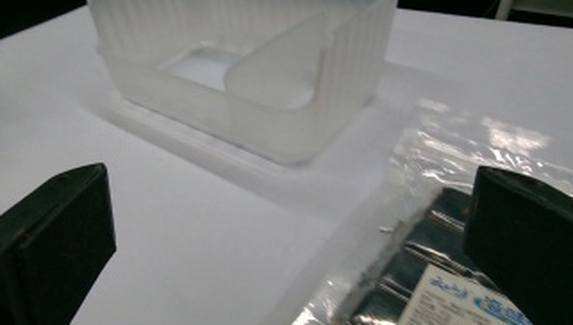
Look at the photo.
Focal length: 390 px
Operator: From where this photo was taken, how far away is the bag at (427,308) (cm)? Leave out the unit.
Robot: 17
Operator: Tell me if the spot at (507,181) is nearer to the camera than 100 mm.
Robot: Yep
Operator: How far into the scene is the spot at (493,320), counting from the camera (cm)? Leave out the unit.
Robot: 17
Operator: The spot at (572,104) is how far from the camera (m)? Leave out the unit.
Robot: 0.31
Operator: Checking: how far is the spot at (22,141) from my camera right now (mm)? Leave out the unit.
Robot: 314
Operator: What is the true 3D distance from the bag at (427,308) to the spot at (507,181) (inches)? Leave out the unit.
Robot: 4
